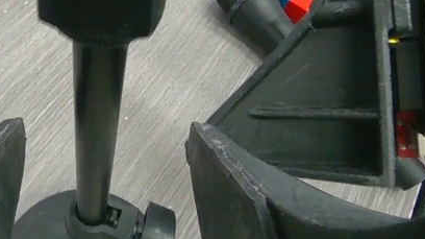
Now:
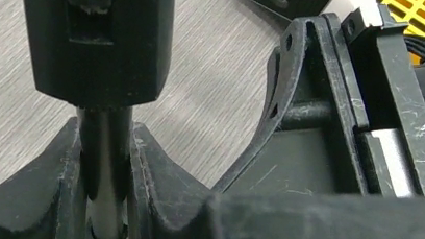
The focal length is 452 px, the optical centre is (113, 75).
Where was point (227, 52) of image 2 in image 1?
[211, 75]
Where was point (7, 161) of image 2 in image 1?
out of view
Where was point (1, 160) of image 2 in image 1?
out of view
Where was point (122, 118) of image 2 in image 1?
on the gripper
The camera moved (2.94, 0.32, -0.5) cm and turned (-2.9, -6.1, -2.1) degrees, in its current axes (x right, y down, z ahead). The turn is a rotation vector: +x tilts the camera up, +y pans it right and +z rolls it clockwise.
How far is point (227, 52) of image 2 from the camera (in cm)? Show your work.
Match in image 1: (211, 75)
Lens distortion: small
Without the rotation = (211, 75) rotated by (2.9, 6.1, 2.1) degrees = (263, 56)
Parallax in x = 263 - 227 = 36 px
Pixels from centre = 263 - 113 = 150 px
Depth = (focal length · move right - pixels from centre · move ahead) / parallax = (452 · 2.94 - 150 · (-0.5)) / 36 = (1328.88 - (-75)) / 36 = 1403.88 / 36 = 39.0 cm
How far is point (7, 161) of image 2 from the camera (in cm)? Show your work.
Match in image 1: out of view, so can't triangulate
Depth ≈ 33.8 cm
